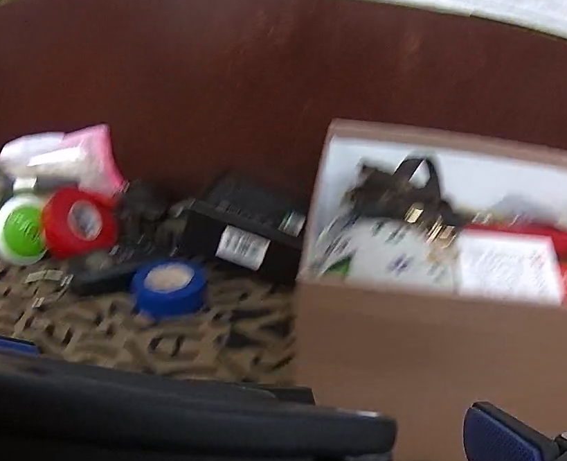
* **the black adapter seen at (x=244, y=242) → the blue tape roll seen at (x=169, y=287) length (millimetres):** 69
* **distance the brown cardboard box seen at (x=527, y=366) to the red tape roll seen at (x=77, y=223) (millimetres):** 382
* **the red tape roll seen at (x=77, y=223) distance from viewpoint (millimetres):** 443
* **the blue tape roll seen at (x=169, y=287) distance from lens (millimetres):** 383
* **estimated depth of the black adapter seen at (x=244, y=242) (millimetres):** 408
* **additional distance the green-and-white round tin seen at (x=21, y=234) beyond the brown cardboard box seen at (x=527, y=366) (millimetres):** 199
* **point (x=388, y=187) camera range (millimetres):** 308
